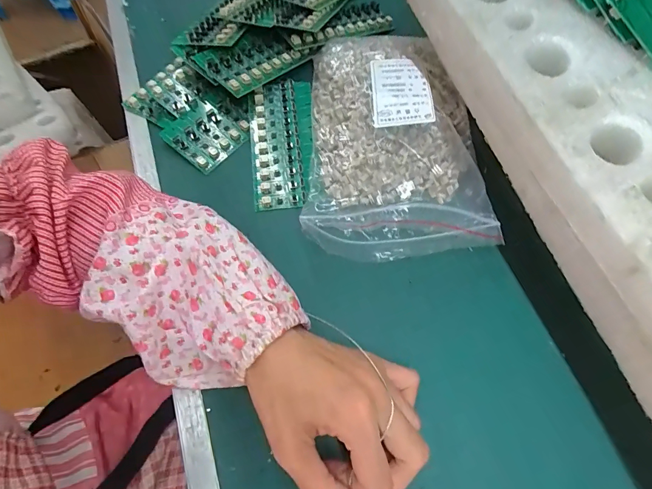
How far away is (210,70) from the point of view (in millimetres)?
354

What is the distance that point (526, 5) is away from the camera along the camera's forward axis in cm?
25.4

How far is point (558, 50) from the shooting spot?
0.780 feet

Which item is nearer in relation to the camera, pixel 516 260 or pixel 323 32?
pixel 516 260

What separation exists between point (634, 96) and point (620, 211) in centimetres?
7.9

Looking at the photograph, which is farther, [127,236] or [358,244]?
[358,244]

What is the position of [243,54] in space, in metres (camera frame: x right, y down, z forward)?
(-0.083, -0.191, 0.371)

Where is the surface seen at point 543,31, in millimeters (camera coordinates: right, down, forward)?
(143, -140, 243)

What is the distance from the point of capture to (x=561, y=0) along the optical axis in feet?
0.82

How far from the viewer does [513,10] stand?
254 millimetres

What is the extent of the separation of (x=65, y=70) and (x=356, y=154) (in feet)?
2.97

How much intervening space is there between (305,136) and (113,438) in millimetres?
358

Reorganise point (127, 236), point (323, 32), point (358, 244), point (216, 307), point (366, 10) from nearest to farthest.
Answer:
point (216, 307) < point (127, 236) < point (358, 244) < point (323, 32) < point (366, 10)

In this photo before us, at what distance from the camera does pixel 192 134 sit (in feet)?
1.16

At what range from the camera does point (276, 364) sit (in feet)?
0.71

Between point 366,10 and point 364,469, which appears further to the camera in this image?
point 366,10

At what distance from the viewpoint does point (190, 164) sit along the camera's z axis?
0.35 meters

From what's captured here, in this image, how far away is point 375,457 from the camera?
19.8 cm

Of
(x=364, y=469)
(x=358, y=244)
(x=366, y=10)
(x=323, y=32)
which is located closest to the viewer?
(x=364, y=469)

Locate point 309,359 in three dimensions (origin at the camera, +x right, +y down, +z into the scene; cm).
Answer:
(-1.0, 6.8, 22.0)

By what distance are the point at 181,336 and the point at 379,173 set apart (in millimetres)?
211

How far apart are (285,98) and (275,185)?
0.10 m

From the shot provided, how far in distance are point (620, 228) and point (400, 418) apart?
158 mm
